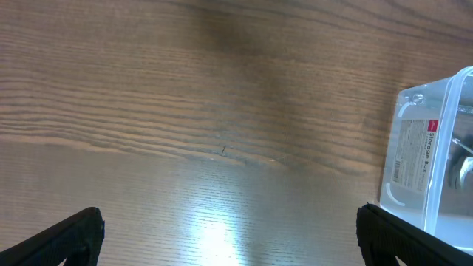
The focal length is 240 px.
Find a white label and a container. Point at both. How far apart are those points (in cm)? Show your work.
White label: at (416, 143), depth ≈ 26.7 cm
Container: at (426, 194), depth ≈ 23.8 cm
Difference in the image plane ≈ 5.1 cm
Depth difference = 26.7 − 23.8 = 2.9 cm
Total distance = √(difference in the image plane² + depth difference²) = √(5.1² + 2.9²) = 5.9 cm
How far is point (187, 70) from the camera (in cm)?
31.1
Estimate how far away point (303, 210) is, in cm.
32.5
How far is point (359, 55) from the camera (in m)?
0.32
